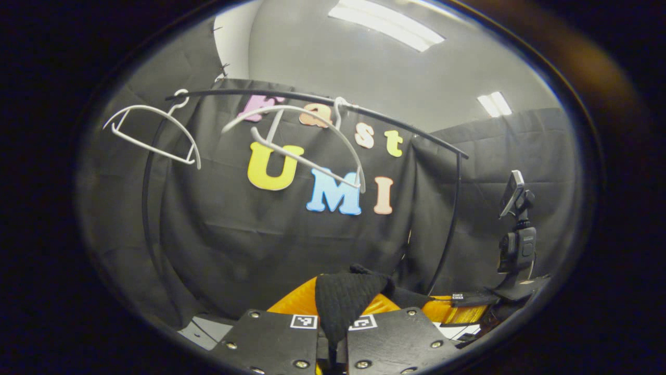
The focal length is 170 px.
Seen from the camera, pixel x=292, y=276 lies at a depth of 80.1 cm.
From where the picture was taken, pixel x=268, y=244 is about 79.5 cm away.
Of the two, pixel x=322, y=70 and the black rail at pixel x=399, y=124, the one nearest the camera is the black rail at pixel x=399, y=124.
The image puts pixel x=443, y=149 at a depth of 115.0 cm.
